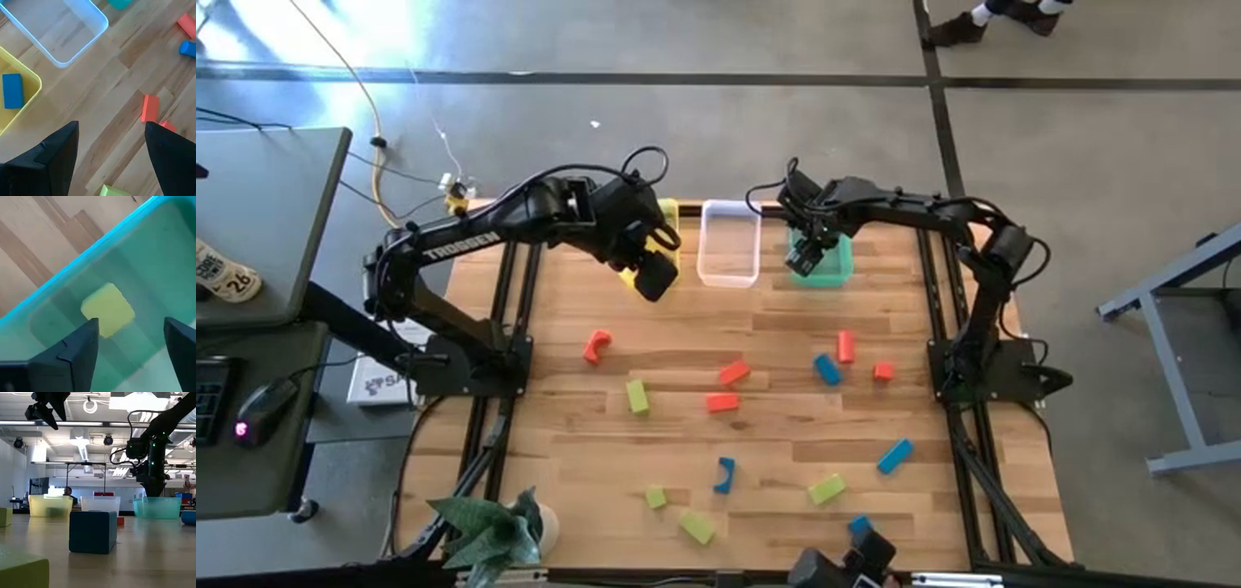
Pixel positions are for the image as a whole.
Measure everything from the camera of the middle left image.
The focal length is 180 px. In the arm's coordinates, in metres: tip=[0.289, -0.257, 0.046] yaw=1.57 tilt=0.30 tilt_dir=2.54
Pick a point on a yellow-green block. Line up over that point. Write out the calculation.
Yellow-green block: at (108, 310)
Spot straight below the gripper: (126, 316)
Offset right in the picture ~ -0.013 m
Offset up in the picture ~ 0.005 m
Picture right, in the arm's axes = (cos(yaw), sin(yaw)) = (cos(1.57), sin(1.57)) = (0.001, 1.000)
Picture up, in the arm's axes = (-sin(yaw), cos(yaw)) = (-1.000, 0.001)
Move = offset right * picture right + offset up * picture up = -0.013 * (0.001, 1.000) + 0.005 * (-1.000, 0.001) = (-0.005, -0.013) m
Target = tip + move = (0.289, -0.257) + (-0.005, -0.013) = (0.284, -0.270) m
Length of the move = sqrt((-0.005)**2 + (-0.013)**2) = 0.014 m
Lined up already (within 0.02 m)? 0.014 < 0.02, so yes
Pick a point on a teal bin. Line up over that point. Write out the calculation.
Teal bin: at (195, 267)
Spot straight below the gripper: (126, 316)
Offset right in the picture ~ 0.076 m
Offset up in the picture ~ 0.039 m
Picture right, in the arm's axes = (cos(yaw), sin(yaw)) = (cos(1.57), sin(1.57)) = (0.001, 1.000)
Picture up, in the arm's axes = (-sin(yaw), cos(yaw)) = (-1.000, 0.001)
Move = offset right * picture right + offset up * picture up = 0.076 * (0.001, 1.000) + 0.039 * (-1.000, 0.001) = (-0.039, 0.076) m
Target = tip + move = (0.289, -0.257) + (-0.039, 0.076) = (0.250, -0.181) m
Length of the move = sqrt((-0.039)**2 + 0.076**2) = 0.085 m
Lined up already (within 0.02 m)? 0.085 >= 0.02, so no
